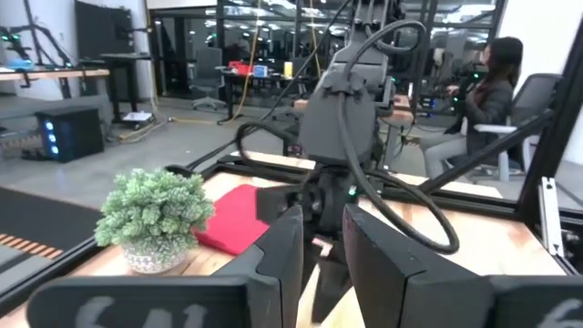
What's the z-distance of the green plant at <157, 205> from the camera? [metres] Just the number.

0.38

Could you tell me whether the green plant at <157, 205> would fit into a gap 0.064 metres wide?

Nope.

